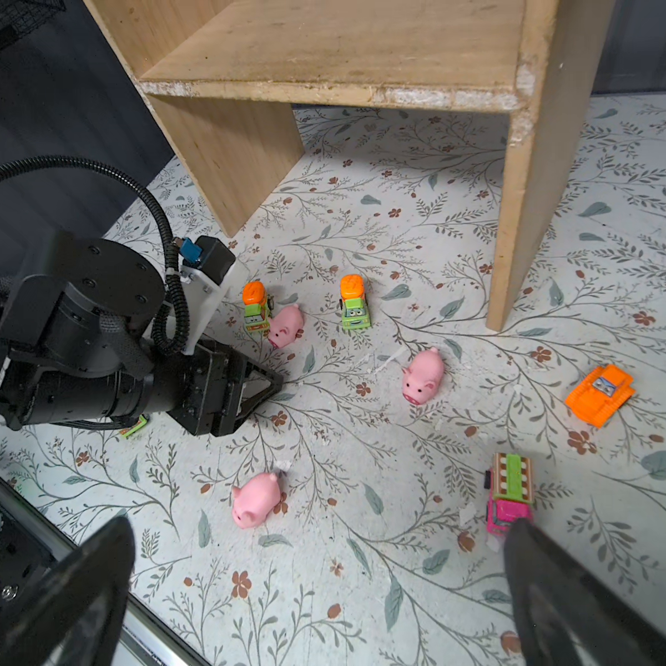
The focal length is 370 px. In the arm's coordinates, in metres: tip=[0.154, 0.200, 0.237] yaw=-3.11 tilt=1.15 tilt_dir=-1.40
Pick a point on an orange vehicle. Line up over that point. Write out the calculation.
Orange vehicle: pixel (603, 392)
Going straight down, the gripper lands at: (408, 598)
Offset right in the picture: about 0.166 m
Offset up in the picture: about 0.114 m
Picture right, in the arm's axes = (cos(yaw), sin(yaw)) = (cos(-3.11), sin(-3.11)) = (-1.000, -0.032)
Picture up, in the arm's axes = (-sin(yaw), cos(yaw)) = (0.032, -1.000)
Move = offset right * picture right + offset up * picture up = 0.166 * (-1.000, -0.032) + 0.114 * (0.032, -1.000) = (-0.162, -0.119) m
Goal = tip + move = (0.154, 0.200) + (-0.162, -0.119) = (-0.008, 0.081) m
Distance to move = sqrt((-0.162)^2 + (-0.119)^2) = 0.201 m
Lined up before the move (within 0.02 m)? 0.201 >= 0.02, so no
